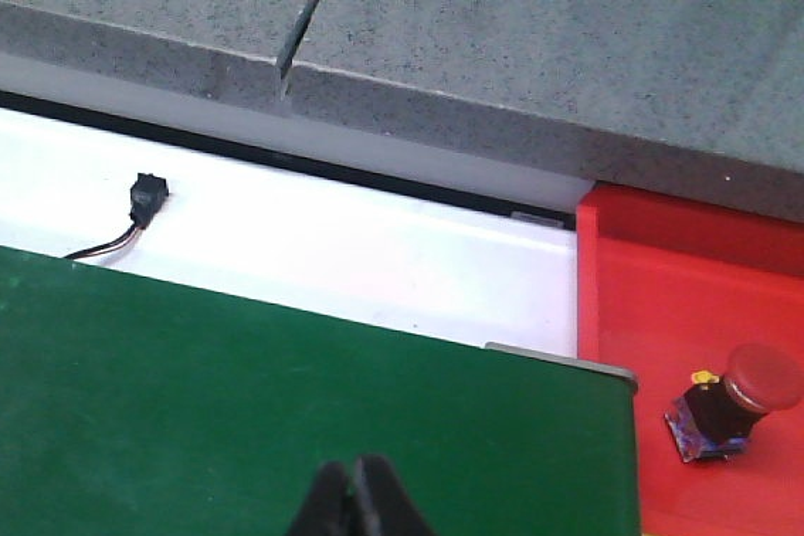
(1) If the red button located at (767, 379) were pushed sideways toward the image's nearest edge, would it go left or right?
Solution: Right
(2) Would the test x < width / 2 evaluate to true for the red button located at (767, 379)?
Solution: No
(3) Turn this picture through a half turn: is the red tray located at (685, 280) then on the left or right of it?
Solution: Left
